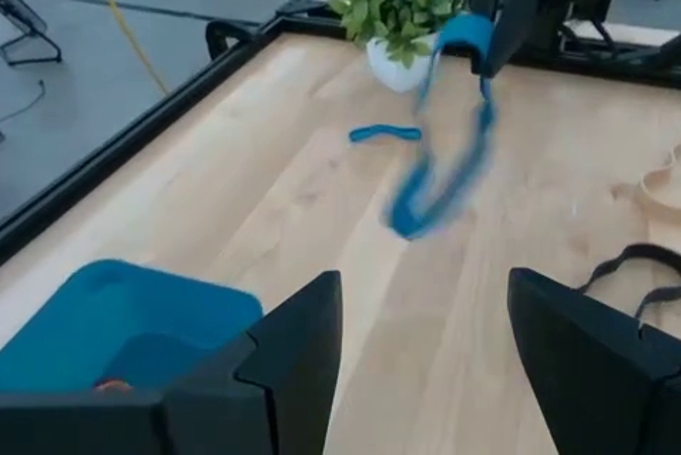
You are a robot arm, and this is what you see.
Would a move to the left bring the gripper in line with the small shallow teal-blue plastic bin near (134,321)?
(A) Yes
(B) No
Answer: A
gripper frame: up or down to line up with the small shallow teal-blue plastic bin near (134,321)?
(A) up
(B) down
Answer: B
